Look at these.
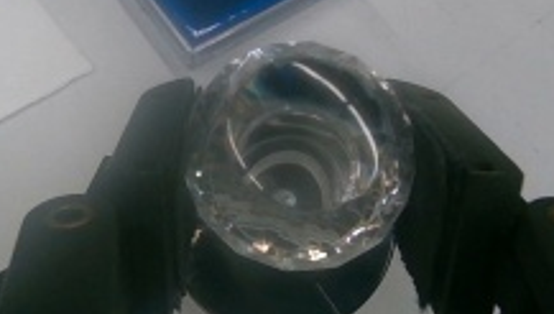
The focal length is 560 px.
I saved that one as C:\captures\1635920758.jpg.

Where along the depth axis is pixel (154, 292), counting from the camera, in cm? I'd estimate 7.9 cm.
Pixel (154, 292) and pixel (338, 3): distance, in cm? Close to 19.8 cm.
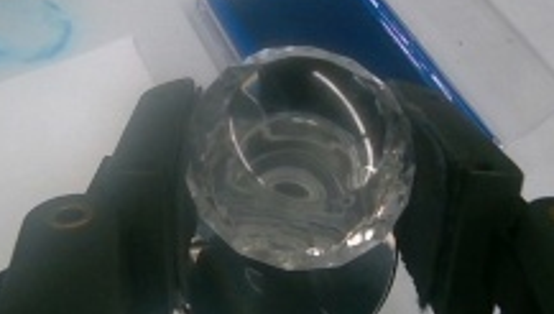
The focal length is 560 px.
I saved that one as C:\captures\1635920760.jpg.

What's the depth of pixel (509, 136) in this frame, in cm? About 27.2 cm.
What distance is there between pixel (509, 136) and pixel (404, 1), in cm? About 9.3 cm, straight-line.
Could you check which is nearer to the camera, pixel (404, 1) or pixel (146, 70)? The closer one is pixel (146, 70).
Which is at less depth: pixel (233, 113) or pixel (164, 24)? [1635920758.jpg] Pixel (233, 113) is in front.
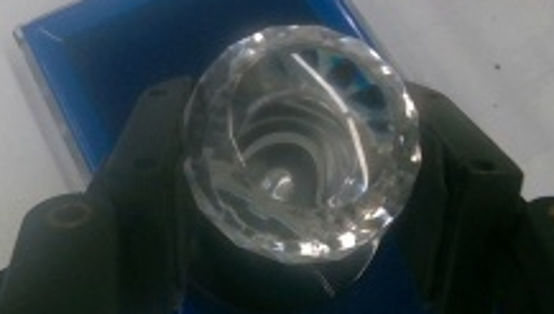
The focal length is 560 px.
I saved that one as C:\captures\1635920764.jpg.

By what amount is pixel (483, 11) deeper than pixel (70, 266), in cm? The gap is 11.6 cm.
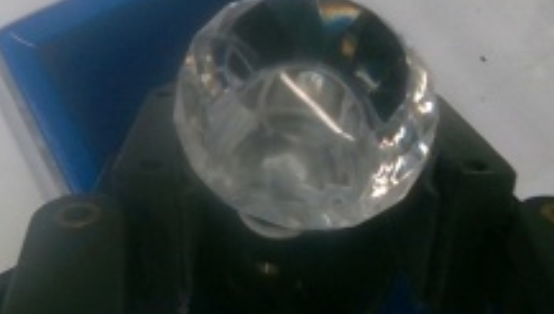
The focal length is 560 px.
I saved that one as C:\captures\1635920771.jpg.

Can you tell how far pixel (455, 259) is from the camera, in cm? I'd say 8.1 cm.
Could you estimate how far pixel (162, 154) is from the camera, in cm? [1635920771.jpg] Roughly 8.0 cm from the viewpoint.
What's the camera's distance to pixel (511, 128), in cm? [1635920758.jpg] The camera is 23.7 cm from pixel (511, 128).
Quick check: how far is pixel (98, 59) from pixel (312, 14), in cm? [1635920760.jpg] 10.6 cm or so.
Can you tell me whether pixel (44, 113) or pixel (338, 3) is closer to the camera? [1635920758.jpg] Pixel (44, 113), by the look of it.
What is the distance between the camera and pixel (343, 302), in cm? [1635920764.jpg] Maybe 13.5 cm.
